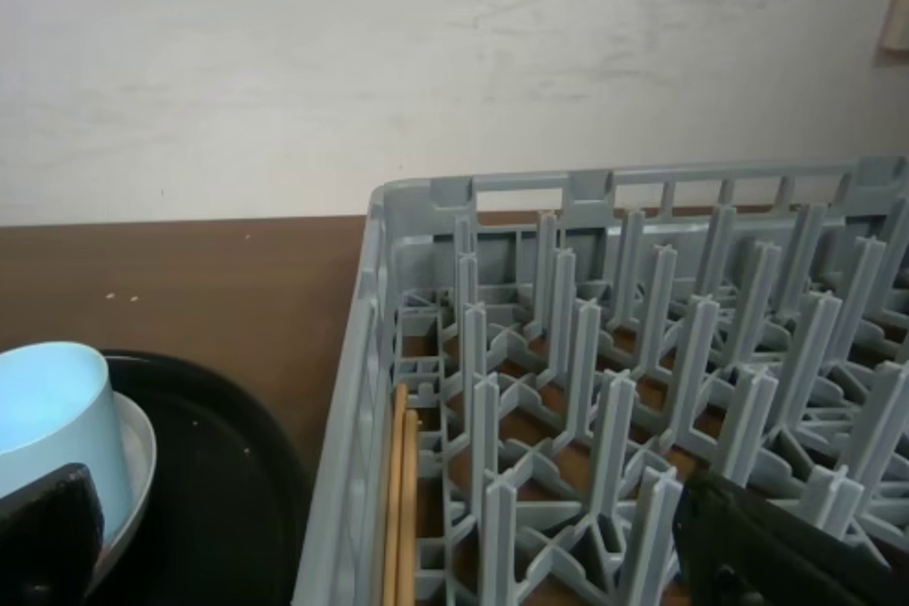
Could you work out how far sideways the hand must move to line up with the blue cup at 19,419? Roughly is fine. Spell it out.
Left seventeen centimetres
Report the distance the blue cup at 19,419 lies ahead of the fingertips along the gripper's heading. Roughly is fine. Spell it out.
Sixteen centimetres
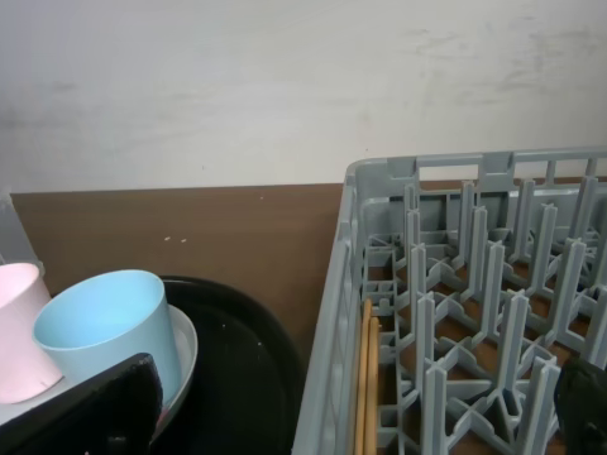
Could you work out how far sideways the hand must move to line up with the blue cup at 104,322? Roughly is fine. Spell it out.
Left seventeen centimetres
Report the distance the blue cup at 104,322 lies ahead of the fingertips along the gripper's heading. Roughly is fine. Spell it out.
Sixteen centimetres
